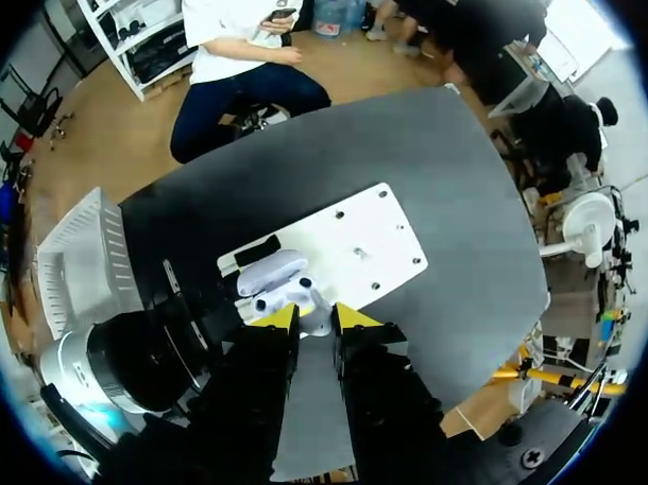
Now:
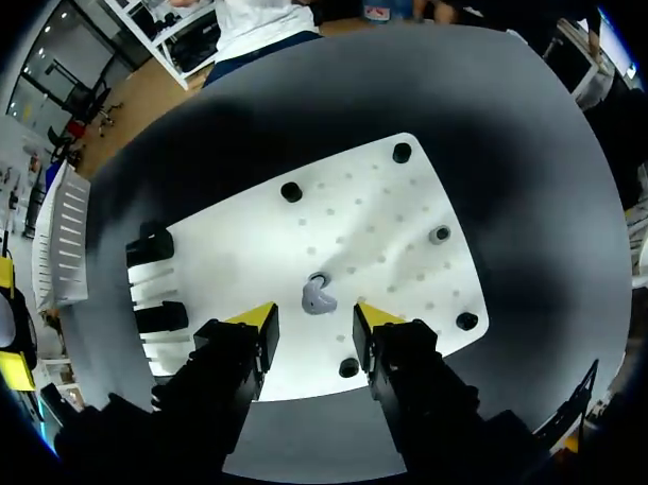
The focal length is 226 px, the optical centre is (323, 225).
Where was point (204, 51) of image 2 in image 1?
[163, 62]
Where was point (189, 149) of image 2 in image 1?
[257, 186]
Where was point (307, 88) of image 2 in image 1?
[330, 153]
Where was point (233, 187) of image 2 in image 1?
[301, 212]
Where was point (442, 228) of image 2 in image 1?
[402, 225]
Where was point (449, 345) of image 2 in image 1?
[412, 272]
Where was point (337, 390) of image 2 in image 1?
[372, 300]
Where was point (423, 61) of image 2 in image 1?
[389, 132]
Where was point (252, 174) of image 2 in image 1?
[312, 205]
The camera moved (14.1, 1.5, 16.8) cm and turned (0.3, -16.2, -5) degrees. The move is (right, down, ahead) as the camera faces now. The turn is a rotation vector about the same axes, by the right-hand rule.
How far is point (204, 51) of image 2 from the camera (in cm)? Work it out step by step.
Match in image 1: (163, 62)
Lens distortion: too large to triangulate
Estimated depth: about 110.2 cm
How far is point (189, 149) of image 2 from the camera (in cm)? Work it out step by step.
Match in image 1: (257, 186)
Lens distortion: too large to triangulate
Estimated depth: about 19.6 cm
